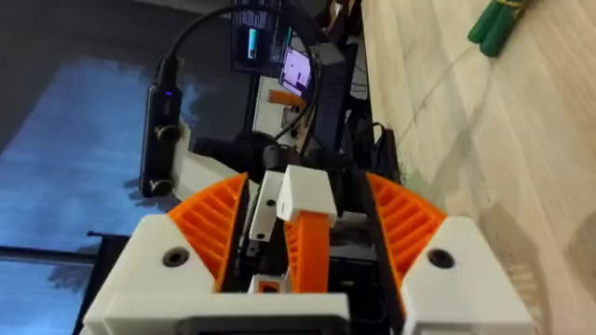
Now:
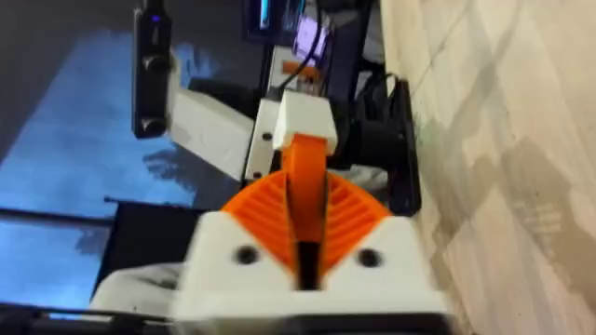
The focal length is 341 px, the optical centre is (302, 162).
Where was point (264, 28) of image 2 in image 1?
[251, 59]
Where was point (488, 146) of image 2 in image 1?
[467, 205]
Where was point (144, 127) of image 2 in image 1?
[152, 188]
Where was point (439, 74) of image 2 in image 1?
[421, 130]
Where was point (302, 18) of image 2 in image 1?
[288, 49]
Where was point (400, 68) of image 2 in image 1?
[386, 116]
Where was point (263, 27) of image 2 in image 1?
[250, 58]
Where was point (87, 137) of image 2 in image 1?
[70, 167]
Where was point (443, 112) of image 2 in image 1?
[426, 166]
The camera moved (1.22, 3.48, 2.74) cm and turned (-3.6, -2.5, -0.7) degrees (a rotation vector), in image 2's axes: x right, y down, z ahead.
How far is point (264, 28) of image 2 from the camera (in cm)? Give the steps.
Match in image 1: (251, 59)
Lens distortion: small
Without the rotation = (251, 59) rotated by (3.6, 2.5, 0.7) degrees = (267, 35)
Shift in y = 35 − 28 = 7 px, too small to triangulate
Depth by eye ≈ 182.1 cm
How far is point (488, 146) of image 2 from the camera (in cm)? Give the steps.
Match in image 1: (467, 205)
Lens distortion: small
Without the rotation = (467, 205) rotated by (3.6, 2.5, 0.7) degrees = (484, 186)
Shift in y = 186 − 146 = 40 px
Pixels from centre = 186 − 162 = 24 px
Depth = (focal length × move down − pixels from centre × move ahead) ÷ shift = (341 × 3.48 − 24 × 2.74) ÷ 40 = (1186.68 − 65.76) ÷ 40 = 1120.92 ÷ 40 = 28.0 cm
